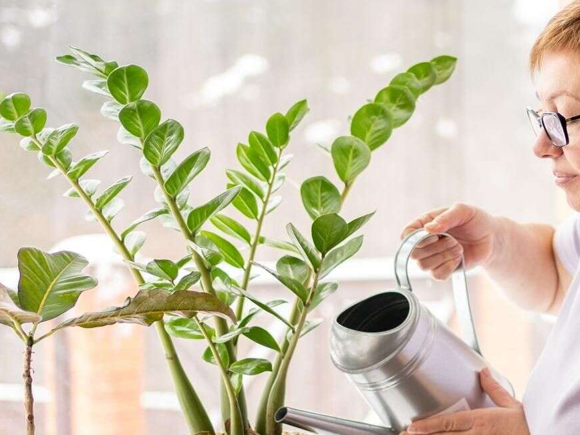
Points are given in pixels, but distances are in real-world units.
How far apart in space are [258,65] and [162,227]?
0.31 meters

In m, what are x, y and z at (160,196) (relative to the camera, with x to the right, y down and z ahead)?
(-0.14, -0.02, 1.17)

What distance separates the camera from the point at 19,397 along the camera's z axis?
142 cm

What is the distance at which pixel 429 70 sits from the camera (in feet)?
3.92

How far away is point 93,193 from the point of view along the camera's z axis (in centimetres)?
116

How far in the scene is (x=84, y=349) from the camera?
1497 millimetres

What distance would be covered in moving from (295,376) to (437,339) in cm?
66

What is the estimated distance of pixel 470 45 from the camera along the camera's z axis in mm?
1976

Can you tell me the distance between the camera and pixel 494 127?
2008 millimetres

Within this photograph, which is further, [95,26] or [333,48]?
[333,48]

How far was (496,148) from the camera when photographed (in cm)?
201

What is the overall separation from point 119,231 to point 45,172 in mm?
154

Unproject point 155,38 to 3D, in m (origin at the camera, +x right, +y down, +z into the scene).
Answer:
(-0.19, -0.26, 1.59)

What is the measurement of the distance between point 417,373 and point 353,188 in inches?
32.2

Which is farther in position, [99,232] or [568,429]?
[99,232]

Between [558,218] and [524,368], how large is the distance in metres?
0.30

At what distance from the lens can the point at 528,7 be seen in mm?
2013

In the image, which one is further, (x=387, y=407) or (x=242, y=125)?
(x=242, y=125)

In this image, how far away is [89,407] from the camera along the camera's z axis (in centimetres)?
150

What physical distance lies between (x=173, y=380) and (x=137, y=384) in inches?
10.6

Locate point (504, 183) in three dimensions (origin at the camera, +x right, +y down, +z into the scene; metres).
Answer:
(0.41, -0.06, 2.02)

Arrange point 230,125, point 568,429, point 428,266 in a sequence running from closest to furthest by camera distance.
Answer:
point 568,429
point 428,266
point 230,125

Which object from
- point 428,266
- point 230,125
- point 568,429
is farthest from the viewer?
point 230,125
